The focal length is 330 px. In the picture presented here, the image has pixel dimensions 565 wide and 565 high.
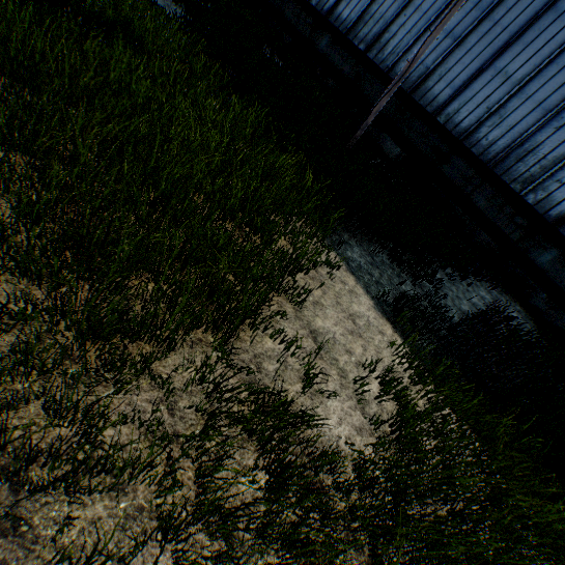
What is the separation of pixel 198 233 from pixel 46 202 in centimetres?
140

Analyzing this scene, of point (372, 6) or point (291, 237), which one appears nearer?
point (291, 237)

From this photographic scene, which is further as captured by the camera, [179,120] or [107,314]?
[179,120]

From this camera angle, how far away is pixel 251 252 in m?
4.43

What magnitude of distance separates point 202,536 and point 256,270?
252 centimetres

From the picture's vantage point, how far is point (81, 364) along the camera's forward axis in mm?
2582

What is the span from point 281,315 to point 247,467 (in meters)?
1.71

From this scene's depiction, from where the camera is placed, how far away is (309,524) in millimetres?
2559

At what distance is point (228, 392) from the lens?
2.93 m

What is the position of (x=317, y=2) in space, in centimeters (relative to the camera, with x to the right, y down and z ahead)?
(164, -1297, 1510)

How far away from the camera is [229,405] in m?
2.87

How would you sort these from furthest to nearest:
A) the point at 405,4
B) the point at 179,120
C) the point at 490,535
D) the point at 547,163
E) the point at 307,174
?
the point at 405,4 > the point at 547,163 > the point at 307,174 > the point at 179,120 > the point at 490,535

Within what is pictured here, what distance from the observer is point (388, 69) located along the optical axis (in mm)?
13379

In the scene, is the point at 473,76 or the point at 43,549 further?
the point at 473,76

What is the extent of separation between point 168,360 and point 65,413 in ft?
2.75

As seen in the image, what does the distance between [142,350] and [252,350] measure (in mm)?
1198

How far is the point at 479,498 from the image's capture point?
12.9ft

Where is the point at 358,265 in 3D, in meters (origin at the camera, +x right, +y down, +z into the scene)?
(1.42, -0.31, 6.19)

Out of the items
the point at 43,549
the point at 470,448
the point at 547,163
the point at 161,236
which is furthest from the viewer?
the point at 547,163

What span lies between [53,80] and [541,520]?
316 inches

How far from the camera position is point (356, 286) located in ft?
18.6

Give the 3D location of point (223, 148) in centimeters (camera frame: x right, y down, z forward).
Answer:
(-91, -206, 509)

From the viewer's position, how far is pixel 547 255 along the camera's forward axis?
10.9 meters
